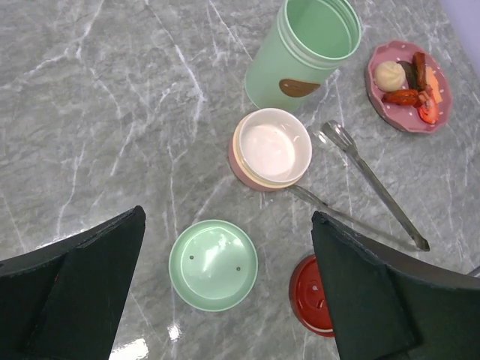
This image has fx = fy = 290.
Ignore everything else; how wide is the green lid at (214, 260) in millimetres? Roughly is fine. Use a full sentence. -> The green lid at (214, 260) is roughly 114 mm across.
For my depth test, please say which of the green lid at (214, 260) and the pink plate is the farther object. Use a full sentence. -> Comparing how far the green lid at (214, 260) and the pink plate are from the camera, the farther is the pink plate.
